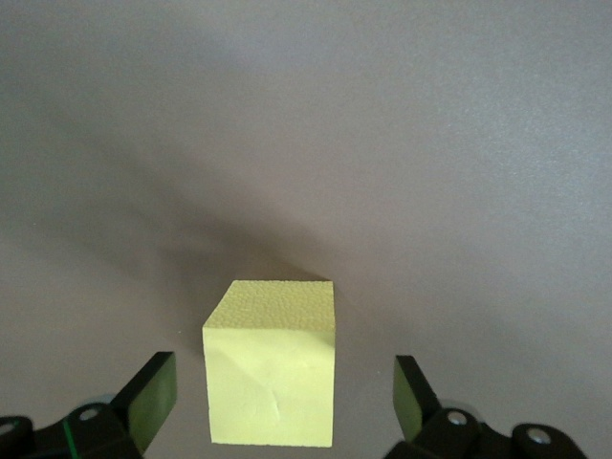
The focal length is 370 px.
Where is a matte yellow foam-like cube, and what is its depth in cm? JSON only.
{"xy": [269, 334], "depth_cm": 16.3}
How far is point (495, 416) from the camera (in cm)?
24.6
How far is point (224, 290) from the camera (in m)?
0.225
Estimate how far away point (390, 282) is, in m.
0.217
